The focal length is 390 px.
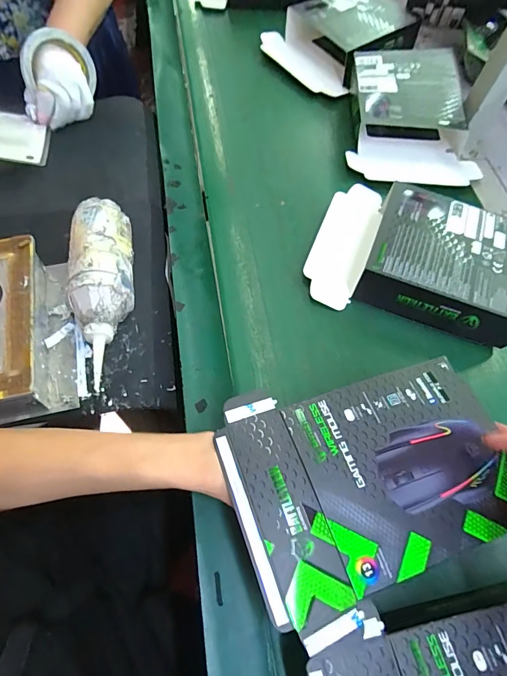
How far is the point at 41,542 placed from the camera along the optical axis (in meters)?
0.42

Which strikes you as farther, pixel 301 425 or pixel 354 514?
pixel 301 425

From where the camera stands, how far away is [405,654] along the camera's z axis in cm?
28.0

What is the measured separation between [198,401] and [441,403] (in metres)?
0.24

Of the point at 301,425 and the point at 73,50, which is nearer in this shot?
the point at 301,425

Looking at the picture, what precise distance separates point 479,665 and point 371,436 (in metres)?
0.17

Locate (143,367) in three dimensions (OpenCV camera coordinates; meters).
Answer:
(-0.128, 0.034, 0.442)

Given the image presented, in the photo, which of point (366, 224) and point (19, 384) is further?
point (366, 224)

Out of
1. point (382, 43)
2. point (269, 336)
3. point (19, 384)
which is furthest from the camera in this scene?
point (382, 43)

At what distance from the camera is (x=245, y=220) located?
0.54 m

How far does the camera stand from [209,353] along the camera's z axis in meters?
0.43

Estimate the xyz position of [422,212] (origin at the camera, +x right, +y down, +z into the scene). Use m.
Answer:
(0.205, -0.152, 0.486)

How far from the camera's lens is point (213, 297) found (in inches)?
18.63

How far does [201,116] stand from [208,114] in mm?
12

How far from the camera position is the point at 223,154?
59.5 centimetres

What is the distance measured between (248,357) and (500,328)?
278mm

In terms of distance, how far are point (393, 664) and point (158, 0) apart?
1050 mm

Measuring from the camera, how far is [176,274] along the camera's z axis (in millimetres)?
484

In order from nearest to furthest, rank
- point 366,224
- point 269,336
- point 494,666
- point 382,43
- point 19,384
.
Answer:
point 494,666, point 19,384, point 269,336, point 366,224, point 382,43

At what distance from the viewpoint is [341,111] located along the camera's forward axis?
2.156 ft

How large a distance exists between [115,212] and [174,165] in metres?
0.15

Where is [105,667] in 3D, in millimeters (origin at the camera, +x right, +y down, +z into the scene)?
(-158, 351, 399)

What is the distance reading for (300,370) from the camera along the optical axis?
1.448 ft
